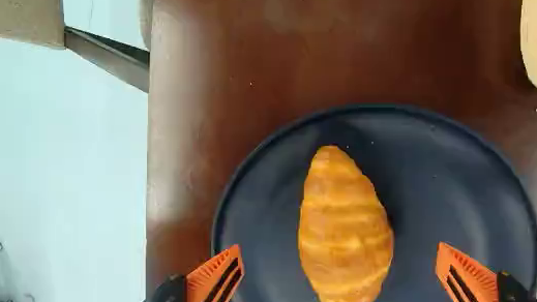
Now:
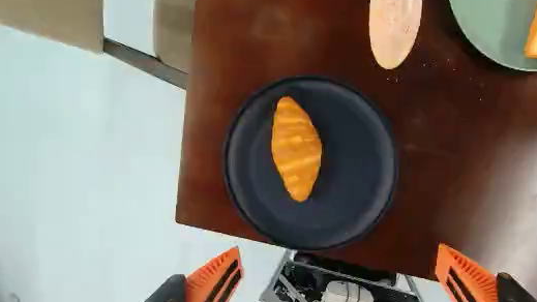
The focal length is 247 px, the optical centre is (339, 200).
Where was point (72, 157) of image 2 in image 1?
[76, 158]
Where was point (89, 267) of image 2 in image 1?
[98, 273]
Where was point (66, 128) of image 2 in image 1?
[69, 126]
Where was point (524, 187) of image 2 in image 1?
out of view
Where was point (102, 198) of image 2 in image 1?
[109, 203]
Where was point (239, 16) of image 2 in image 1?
out of view
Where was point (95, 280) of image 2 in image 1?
[105, 287]
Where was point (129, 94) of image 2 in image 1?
[133, 89]
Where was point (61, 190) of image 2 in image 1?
[67, 193]
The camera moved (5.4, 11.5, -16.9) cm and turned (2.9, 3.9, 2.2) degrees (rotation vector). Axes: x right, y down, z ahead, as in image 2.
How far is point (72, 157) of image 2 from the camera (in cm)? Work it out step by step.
Same point in image 1: (76, 158)
Lens distortion: too large to triangulate
Estimated depth ≈ 111.6 cm
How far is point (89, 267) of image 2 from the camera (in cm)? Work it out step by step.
Same point in image 1: (98, 273)
Lens distortion: too large to triangulate
Estimated depth ≈ 124.5 cm
